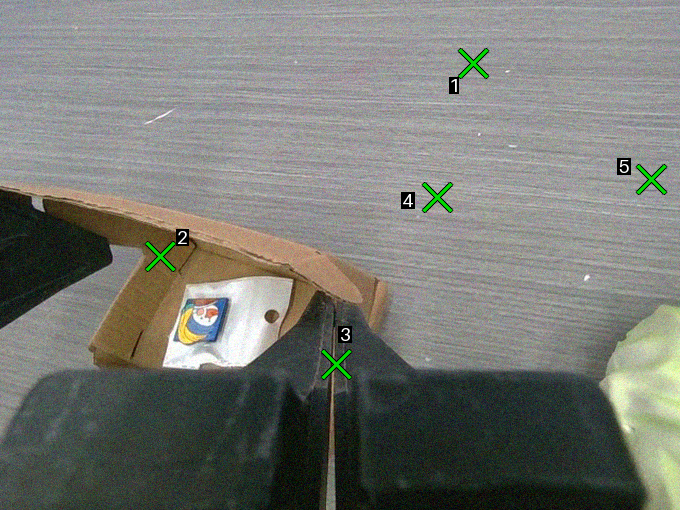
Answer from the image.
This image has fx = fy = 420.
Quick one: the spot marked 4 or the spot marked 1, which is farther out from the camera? the spot marked 1
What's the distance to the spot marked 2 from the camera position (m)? 0.230m
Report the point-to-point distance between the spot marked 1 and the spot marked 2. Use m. 0.241m
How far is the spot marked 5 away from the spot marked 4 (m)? 0.116m
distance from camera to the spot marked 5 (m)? 0.227m
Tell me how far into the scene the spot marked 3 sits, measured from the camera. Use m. 0.086m
